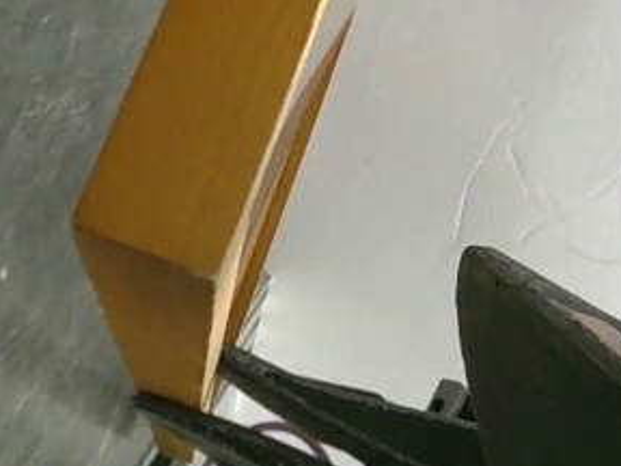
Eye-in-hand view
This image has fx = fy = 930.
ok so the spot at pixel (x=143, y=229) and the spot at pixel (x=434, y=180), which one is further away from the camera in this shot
The spot at pixel (x=434, y=180) is deeper.

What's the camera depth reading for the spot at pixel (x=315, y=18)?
The spot at pixel (x=315, y=18) sits about 13 cm away.

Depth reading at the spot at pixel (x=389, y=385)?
83 cm, roughly.

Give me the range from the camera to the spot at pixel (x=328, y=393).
Around 26 cm.

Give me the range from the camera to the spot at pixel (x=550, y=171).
The spot at pixel (x=550, y=171) sits about 73 cm away.

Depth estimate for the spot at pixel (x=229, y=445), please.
The camera is 26 cm from the spot at pixel (x=229, y=445).

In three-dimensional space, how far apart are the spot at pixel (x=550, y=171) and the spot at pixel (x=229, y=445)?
Straight line: 52 cm.

